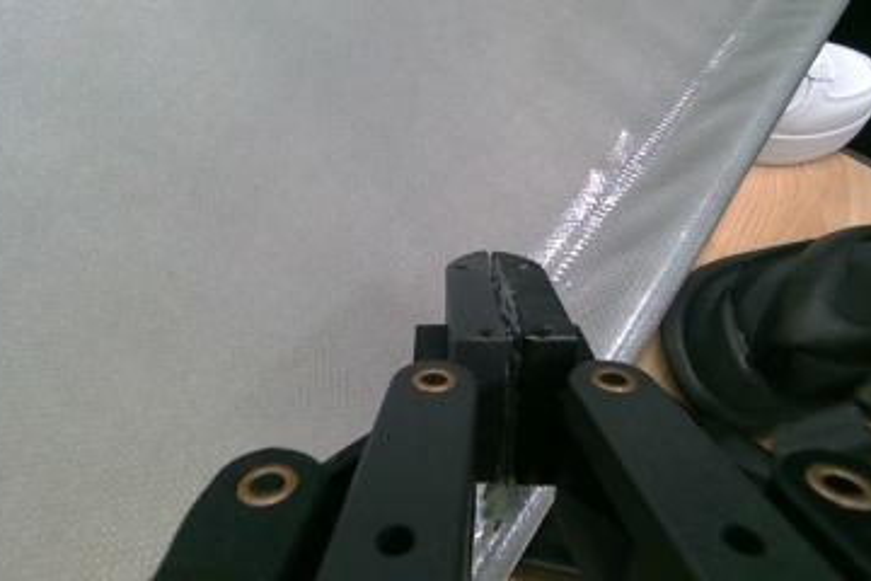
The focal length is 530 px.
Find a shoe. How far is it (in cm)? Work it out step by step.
Position in the image: (835, 100)
Opposite edges: (798, 164), (861, 54)
Size in the image = sqrt((861 - 798)**2 + (164 - 54)**2) = 127 px
Physical size ~ 10.0 cm
Distance = focal length * physical size / size in the image = 530 * 10.0 / 127 = 41.7 cm
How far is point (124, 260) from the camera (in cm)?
11.3
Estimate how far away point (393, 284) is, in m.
0.12
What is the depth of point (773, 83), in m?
0.16
